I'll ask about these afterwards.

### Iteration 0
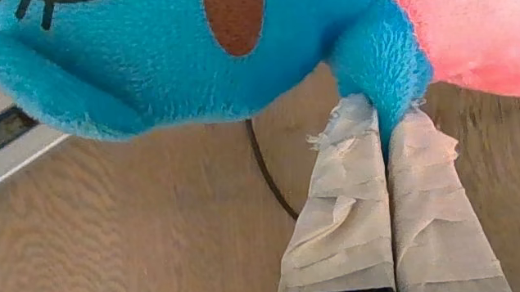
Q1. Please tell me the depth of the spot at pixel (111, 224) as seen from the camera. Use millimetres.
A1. 795 mm.

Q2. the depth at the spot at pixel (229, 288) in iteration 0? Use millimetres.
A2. 815 mm.


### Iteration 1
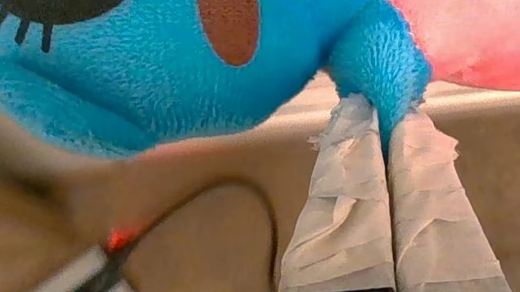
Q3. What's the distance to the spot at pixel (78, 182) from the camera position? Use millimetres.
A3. 941 mm.

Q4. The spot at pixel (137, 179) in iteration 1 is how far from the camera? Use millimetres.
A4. 954 mm.

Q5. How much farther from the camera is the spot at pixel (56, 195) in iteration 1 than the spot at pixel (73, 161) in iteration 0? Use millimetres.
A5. 145 mm.

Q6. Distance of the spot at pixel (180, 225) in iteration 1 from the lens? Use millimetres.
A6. 938 mm.

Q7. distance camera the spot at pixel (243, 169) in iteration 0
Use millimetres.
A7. 823 mm.

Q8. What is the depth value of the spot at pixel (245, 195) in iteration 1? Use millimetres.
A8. 962 mm.

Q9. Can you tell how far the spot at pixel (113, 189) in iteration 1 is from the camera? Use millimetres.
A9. 946 mm.

